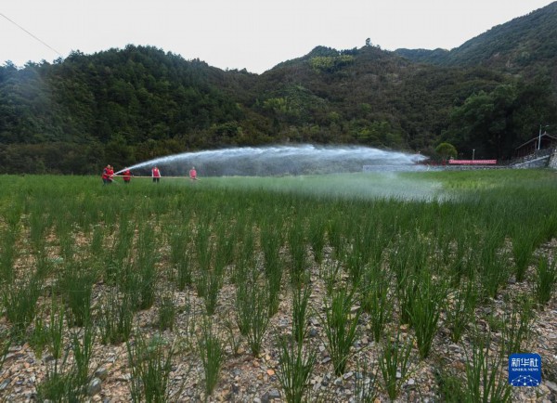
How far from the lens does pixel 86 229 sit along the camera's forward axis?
5.59m

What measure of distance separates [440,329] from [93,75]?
3301 inches

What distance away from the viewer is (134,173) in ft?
117

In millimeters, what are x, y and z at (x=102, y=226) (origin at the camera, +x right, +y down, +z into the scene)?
(-3392, 474, 5793)

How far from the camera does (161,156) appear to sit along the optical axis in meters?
43.4

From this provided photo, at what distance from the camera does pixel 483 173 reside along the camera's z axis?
17906 millimetres

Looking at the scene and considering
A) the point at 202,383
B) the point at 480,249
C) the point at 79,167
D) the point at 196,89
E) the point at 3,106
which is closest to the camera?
the point at 202,383

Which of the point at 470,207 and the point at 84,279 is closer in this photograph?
the point at 84,279

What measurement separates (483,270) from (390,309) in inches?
57.1

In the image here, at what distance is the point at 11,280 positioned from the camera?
3.01 meters

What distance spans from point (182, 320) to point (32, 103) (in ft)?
207

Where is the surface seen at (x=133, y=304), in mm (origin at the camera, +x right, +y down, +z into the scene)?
(-1227, 866, 2537)

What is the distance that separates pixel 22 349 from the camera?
88.2 inches

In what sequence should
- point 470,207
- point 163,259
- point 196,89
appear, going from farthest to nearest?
point 196,89 → point 470,207 → point 163,259

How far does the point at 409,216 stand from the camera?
5523 mm

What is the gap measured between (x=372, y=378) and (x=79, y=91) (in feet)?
245

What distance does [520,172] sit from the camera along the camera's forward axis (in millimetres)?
17812

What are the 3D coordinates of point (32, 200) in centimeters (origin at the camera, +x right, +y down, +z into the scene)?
(-678, -4, 827)

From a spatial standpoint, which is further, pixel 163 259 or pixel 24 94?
pixel 24 94

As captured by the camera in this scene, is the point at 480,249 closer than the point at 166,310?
No

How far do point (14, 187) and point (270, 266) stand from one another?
1327 cm

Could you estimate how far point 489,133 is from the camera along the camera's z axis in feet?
174

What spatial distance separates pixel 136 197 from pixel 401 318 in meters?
8.96
